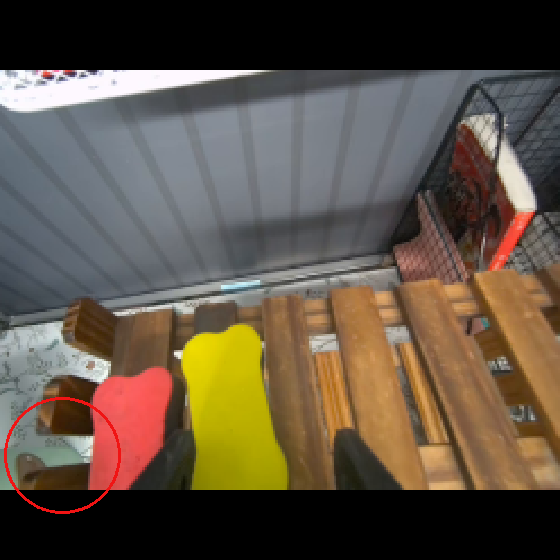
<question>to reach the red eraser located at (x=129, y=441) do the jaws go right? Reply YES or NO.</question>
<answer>NO</answer>
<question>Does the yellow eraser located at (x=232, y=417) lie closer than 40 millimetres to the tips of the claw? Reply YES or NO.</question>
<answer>YES</answer>
